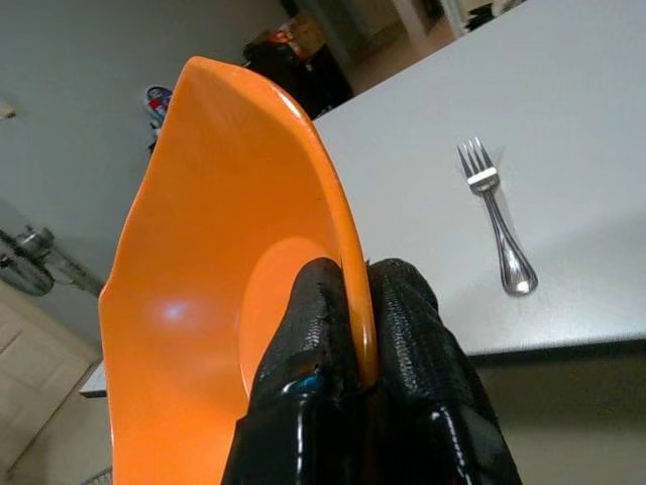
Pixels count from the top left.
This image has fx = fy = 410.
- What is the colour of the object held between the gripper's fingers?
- The object held by the gripper is orange.
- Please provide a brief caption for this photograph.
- Robot gripper holding an item beside a table
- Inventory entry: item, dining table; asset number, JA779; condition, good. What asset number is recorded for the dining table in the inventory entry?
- The asset number recorded for the dining table is JA779.
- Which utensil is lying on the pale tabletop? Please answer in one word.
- Fork
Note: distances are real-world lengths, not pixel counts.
- Pixel (232, 355) and pixel (367, 300): distance? Tell me briefly.
- It's about 13.9cm.
